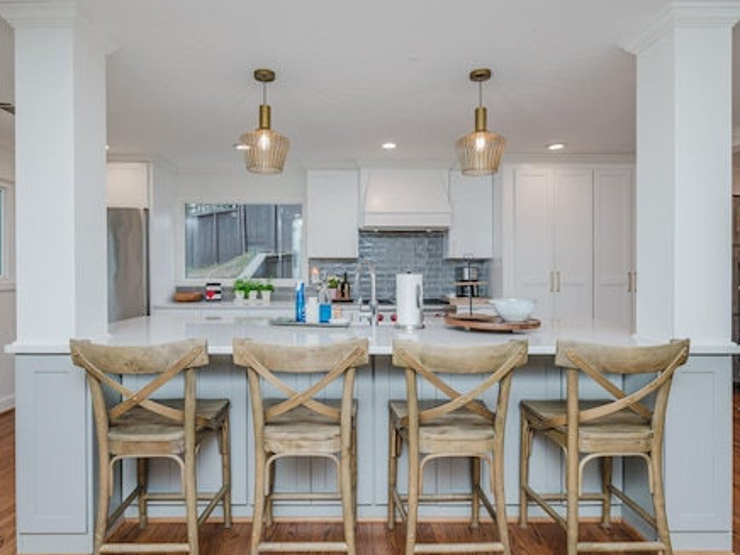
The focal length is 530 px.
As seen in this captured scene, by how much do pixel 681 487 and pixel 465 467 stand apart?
0.91 metres

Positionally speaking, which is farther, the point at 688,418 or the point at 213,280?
the point at 213,280

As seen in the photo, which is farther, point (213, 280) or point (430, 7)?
point (213, 280)

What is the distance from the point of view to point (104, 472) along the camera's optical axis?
1942mm

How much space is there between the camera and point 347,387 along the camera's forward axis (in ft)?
6.46

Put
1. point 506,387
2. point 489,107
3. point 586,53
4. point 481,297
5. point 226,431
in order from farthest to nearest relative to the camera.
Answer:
point 481,297
point 489,107
point 586,53
point 226,431
point 506,387

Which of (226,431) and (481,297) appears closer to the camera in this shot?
(226,431)

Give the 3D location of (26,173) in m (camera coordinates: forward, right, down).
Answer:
(2.22, -1.45, -0.43)

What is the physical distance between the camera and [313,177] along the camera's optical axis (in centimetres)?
536

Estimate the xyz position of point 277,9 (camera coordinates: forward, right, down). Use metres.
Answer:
(2.32, -0.40, -1.15)

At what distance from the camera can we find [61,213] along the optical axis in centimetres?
223

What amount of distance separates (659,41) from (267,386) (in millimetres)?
2395

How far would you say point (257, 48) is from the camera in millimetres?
2702

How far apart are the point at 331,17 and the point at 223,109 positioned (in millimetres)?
1541

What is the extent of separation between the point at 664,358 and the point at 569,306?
318cm

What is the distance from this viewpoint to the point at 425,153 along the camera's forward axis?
505 cm

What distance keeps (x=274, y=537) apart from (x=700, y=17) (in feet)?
9.60

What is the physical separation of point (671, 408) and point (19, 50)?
316 centimetres

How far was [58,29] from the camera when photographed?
2.26 meters

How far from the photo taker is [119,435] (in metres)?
1.96

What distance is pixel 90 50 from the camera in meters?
2.43

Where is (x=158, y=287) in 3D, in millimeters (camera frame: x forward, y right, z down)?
(5295, -2134, 108)

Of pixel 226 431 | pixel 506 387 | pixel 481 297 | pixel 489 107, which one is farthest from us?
pixel 481 297
